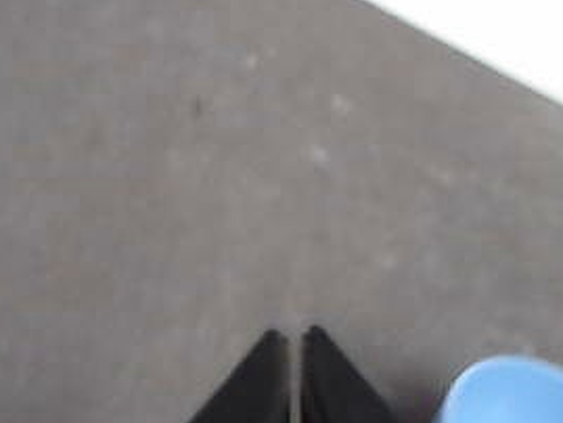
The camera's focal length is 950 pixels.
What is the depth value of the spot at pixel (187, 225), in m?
Estimated at 0.425 m.
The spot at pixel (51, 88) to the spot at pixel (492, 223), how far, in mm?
Somewhere around 280 mm.
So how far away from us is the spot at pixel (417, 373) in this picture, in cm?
It's 43.5 cm away.
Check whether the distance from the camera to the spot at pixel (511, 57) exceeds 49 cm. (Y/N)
Y
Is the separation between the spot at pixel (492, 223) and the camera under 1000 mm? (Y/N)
Y
